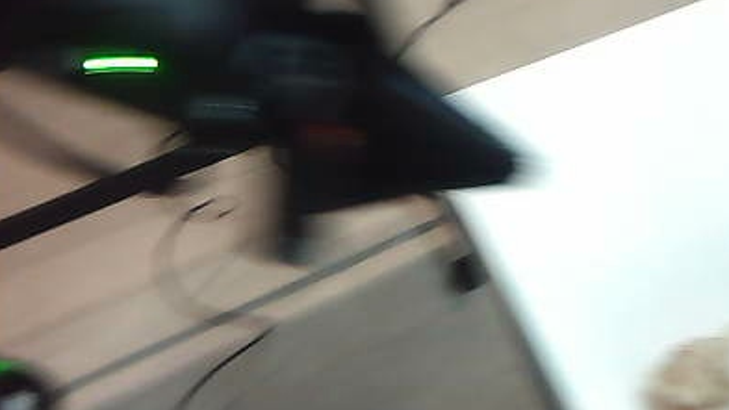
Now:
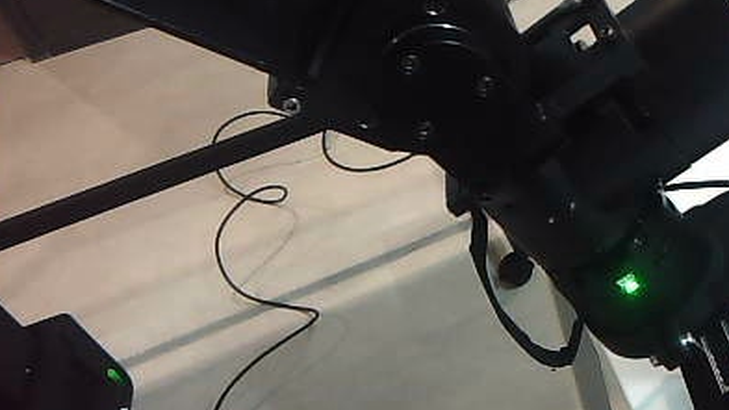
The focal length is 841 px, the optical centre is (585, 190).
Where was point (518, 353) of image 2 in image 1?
[473, 357]
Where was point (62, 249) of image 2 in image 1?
[4, 274]
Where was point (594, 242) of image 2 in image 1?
moved
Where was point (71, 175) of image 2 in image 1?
[10, 198]
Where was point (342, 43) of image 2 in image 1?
moved
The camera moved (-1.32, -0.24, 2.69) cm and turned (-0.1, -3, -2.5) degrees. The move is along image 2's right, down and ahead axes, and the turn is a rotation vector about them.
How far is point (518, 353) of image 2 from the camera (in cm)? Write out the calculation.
Same point in image 1: (473, 357)
Lens distortion: small
Without the rotation = (473, 357) rotated by (0.1, 3, 2.5) degrees = (510, 350)
Shift in x = 510 - 518 = -8 px, too small to triangulate
Depth: about 141.3 cm
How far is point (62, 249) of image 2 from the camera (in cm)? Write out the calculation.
Same point in image 1: (4, 274)
Lens distortion: small
Without the rotation = (4, 274) rotated by (0.1, 3, 2.5) degrees = (64, 246)
Shift in y = 246 - 249 = -3 px, too small to triangulate
Depth: about 180.8 cm
